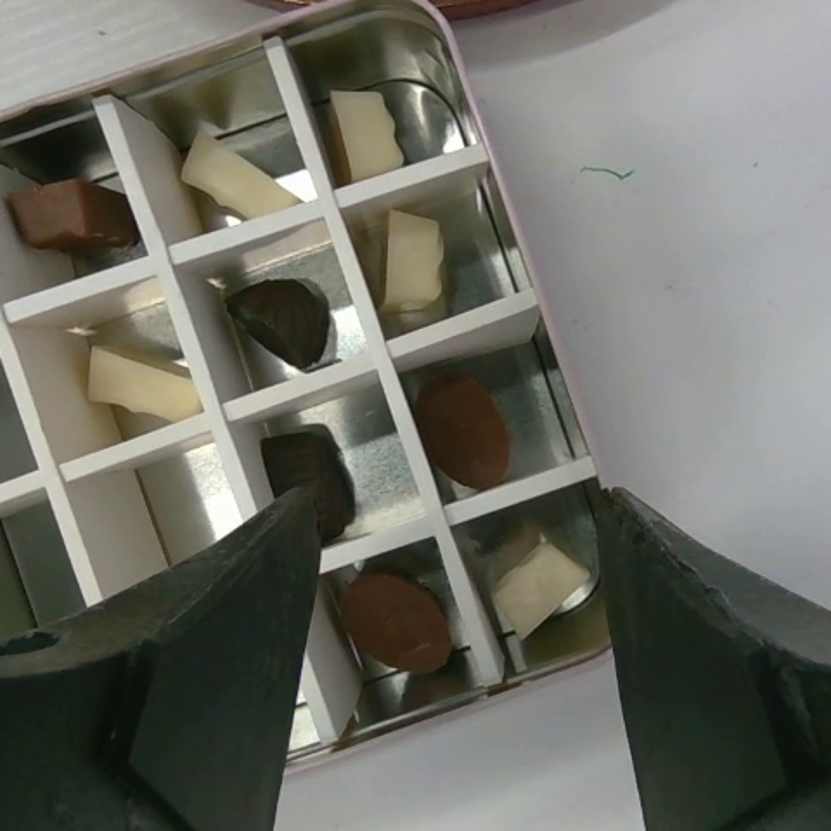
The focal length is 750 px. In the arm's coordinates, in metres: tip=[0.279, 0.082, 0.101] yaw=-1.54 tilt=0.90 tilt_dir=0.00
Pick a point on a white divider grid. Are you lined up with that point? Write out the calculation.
White divider grid: pixel (42, 302)
Spot straight below the gripper: (451, 481)
Error right in the image ≈ -0.106 m
Error up in the image ≈ 0.047 m
Image right, in the arm's axes = (cos(yaw), sin(yaw)) = (cos(-1.54), sin(-1.54)) = (0.031, -1.000)
Image up, in the arm's axes = (-sin(yaw), cos(yaw)) = (1.000, 0.031)
Move = error right * image right + error up * image up = -0.106 * (0.031, -1.000) + 0.047 * (1.000, 0.031) = (0.044, 0.107) m
New position = tip + move = (0.279, 0.082) + (0.044, 0.107) = (0.323, 0.189) m
Length of the move = sqrt(0.044^2 + 0.107^2) = 0.116 m
Lined up (within 0.02 m)? 0.116 >= 0.02, so no
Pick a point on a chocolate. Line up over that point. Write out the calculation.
Chocolate: pixel (71, 215)
Spot straight below the gripper: (451, 481)
Error right in the image ≈ -0.104 m
Error up in the image ≈ 0.073 m
Image right, in the arm's axes = (cos(yaw), sin(yaw)) = (cos(-1.54), sin(-1.54)) = (0.031, -1.000)
Image up, in the arm's axes = (-sin(yaw), cos(yaw)) = (1.000, 0.031)
Move = error right * image right + error up * image up = -0.104 * (0.031, -1.000) + 0.073 * (1.000, 0.031) = (0.070, 0.106) m
New position = tip + move = (0.279, 0.082) + (0.070, 0.106) = (0.349, 0.188) m
Length of the move = sqrt(0.070^2 + 0.106^2) = 0.127 m
Lined up already (within 0.02 m)? 0.127 >= 0.02, so no
